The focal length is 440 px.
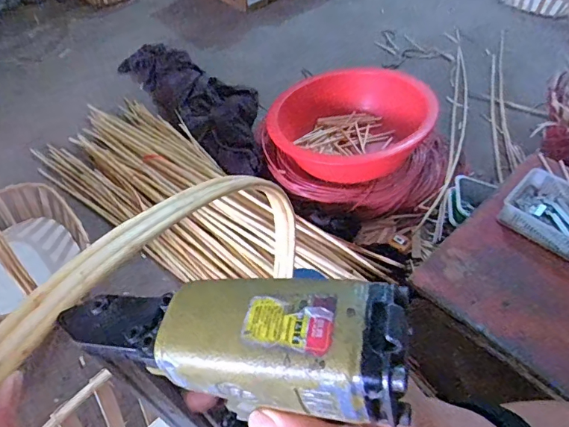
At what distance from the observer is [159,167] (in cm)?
125.6

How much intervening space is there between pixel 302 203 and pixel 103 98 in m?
0.93

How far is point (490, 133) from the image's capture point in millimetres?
1530

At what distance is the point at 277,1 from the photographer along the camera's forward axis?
6.978 feet

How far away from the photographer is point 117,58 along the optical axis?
172.7 cm

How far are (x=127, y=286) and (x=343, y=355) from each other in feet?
3.36

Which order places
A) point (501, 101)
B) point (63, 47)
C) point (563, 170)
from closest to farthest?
point (563, 170) < point (501, 101) < point (63, 47)

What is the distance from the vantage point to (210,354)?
0.17 meters

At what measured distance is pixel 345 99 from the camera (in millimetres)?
1384

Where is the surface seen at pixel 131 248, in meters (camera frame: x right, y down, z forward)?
(-0.092, 0.021, 0.260)

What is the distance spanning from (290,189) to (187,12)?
1336 millimetres

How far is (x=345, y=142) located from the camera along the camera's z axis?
49.28 inches

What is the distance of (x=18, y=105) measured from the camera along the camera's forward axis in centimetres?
159.4

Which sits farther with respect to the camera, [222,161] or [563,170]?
[222,161]

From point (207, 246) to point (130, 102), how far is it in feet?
2.59

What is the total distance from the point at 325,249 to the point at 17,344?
2.797ft

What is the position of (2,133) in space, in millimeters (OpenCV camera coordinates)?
(-1011, -285, 1524)

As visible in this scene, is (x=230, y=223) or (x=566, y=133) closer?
(x=230, y=223)

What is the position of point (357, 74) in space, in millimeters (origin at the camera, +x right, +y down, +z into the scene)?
(218, -418, 1305)

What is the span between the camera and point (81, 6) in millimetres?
2059

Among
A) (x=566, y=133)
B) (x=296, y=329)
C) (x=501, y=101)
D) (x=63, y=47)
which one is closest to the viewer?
(x=296, y=329)

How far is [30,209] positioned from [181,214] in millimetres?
1064

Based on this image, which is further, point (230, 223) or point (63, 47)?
point (63, 47)
